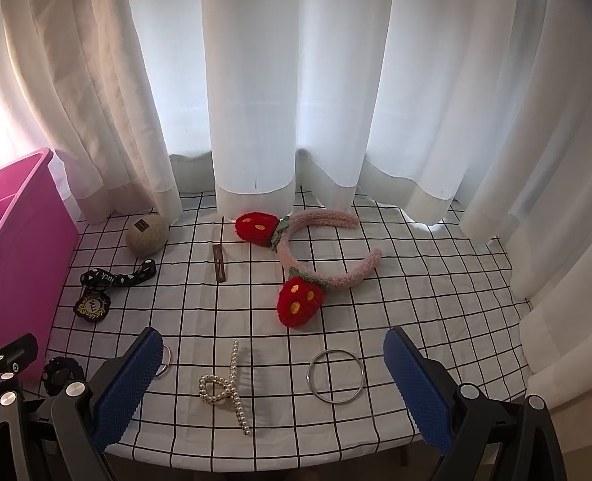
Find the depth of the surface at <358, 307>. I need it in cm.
~37.5 cm

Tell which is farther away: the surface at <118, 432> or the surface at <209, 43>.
the surface at <209, 43>

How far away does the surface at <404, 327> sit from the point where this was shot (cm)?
~35.9 cm

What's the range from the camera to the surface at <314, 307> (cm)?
~33.8 cm

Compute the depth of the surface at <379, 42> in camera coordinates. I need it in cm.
~25.8 cm

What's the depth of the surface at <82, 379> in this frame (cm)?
~24.2 cm

